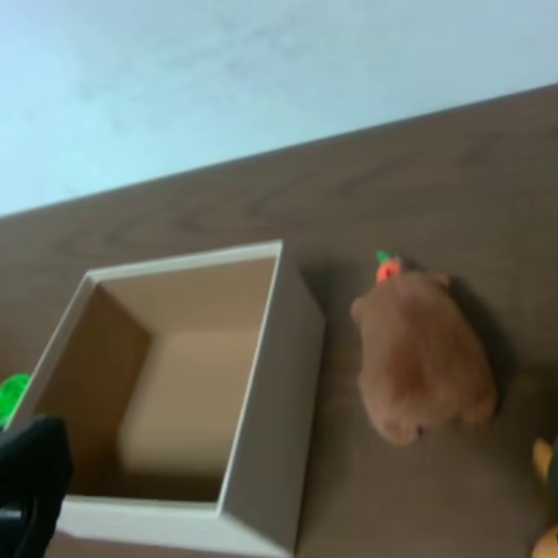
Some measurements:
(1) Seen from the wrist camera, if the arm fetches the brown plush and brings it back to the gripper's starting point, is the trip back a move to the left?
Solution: yes
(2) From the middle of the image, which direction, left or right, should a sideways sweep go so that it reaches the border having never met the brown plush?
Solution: left
